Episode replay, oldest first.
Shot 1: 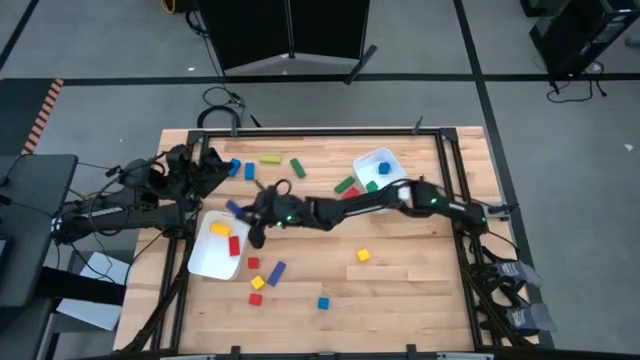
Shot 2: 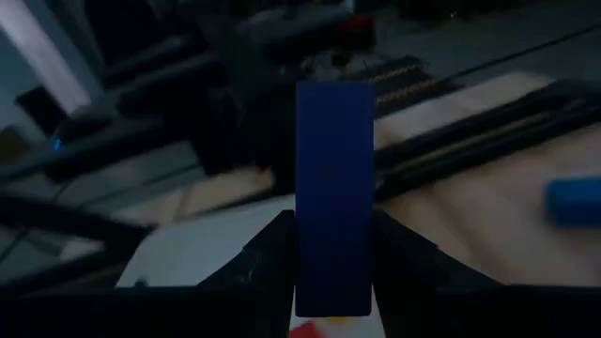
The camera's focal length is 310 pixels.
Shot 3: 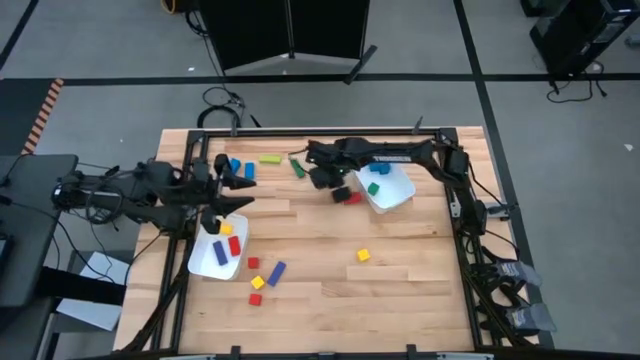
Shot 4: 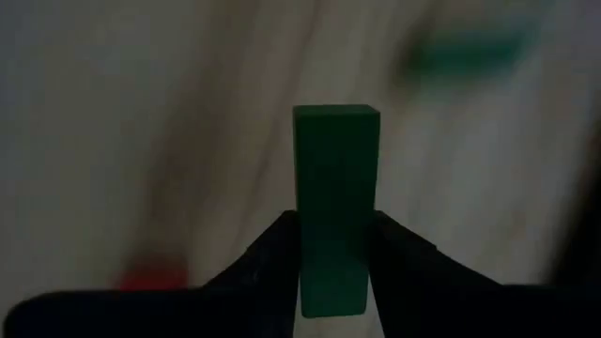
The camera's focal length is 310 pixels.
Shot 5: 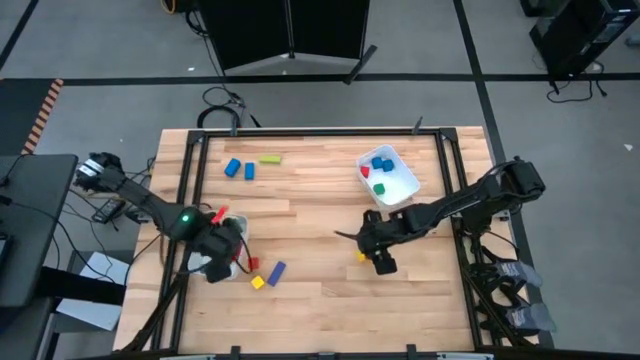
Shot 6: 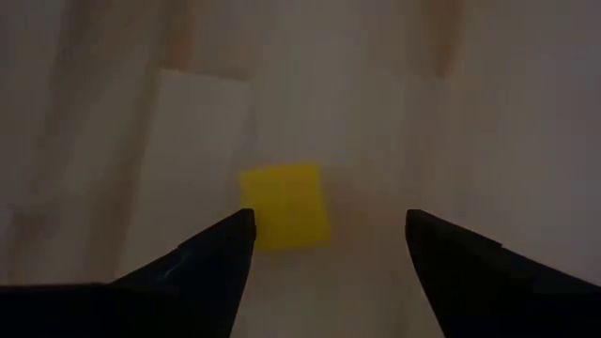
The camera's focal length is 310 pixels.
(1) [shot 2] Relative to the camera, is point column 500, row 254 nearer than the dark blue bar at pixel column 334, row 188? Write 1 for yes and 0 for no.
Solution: 0
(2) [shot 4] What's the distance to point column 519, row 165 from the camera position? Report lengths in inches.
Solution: ~7.3 in
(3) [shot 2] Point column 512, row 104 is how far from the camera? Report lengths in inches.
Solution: ~15.3 in
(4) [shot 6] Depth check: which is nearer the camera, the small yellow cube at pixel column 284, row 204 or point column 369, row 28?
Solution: The small yellow cube at pixel column 284, row 204
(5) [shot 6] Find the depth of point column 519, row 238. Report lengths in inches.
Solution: ~5.5 in
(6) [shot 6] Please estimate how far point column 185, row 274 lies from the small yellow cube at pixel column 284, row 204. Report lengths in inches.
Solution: ~2.1 in
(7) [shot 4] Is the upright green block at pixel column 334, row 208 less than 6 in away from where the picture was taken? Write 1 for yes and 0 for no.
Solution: 1
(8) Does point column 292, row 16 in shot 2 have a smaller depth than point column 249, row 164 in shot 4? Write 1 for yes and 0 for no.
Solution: 0
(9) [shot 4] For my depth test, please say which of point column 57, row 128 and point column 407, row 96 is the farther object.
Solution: Point column 407, row 96
